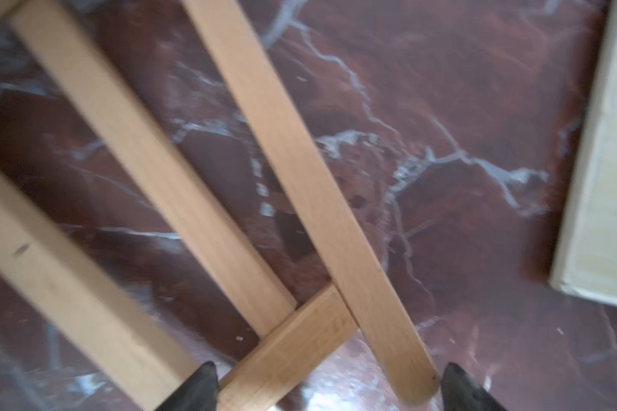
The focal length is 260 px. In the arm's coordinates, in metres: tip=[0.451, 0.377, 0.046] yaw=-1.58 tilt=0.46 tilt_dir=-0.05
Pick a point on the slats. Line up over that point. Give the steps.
Slats: pixel (299, 168)
Spot straight below the gripper: (329, 355)
Error right in the picture ≈ -0.014 m
Error up in the picture ≈ 0.074 m
Picture right, in the arm's axes = (cos(yaw), sin(yaw)) = (cos(-1.58), sin(-1.58)) = (-0.009, -1.000)
Picture up, in the arm's axes = (-sin(yaw), cos(yaw)) = (1.000, -0.009)
Move = error right * picture right + error up * picture up = -0.014 * (-0.009, -1.000) + 0.074 * (1.000, -0.009) = (0.074, 0.013) m
Goal = tip + move = (0.451, 0.377) + (0.074, 0.013) = (0.525, 0.390) m
Length of the move = sqrt(0.074^2 + 0.013^2) = 0.075 m
Lined up to begin with (within 0.02 m)? 0.075 >= 0.02, so no
